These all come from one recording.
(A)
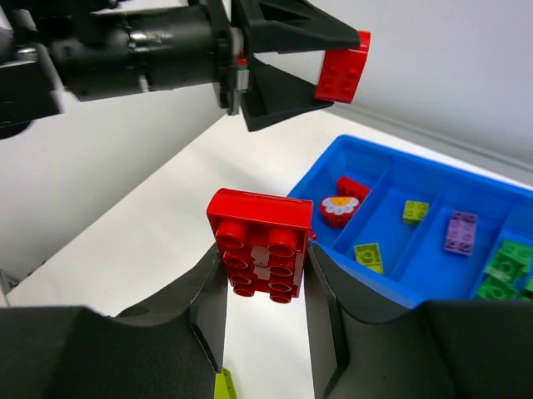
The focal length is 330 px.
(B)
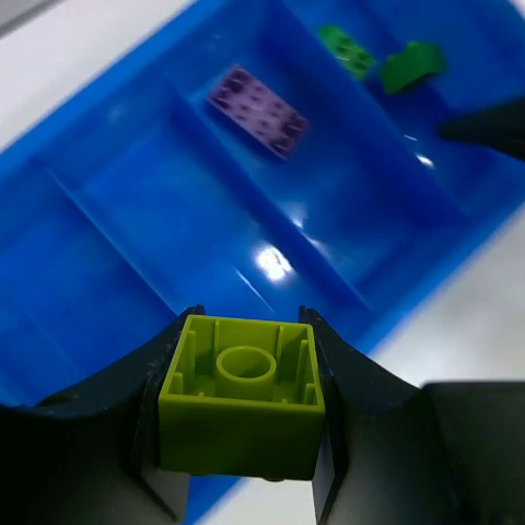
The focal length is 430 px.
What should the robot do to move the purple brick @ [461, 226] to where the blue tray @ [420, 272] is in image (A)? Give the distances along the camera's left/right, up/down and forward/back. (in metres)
0.058 metres left; 0.061 metres down; 0.004 metres back
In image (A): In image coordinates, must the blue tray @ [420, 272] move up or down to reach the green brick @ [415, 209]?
up
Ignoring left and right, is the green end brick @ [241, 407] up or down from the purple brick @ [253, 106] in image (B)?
down
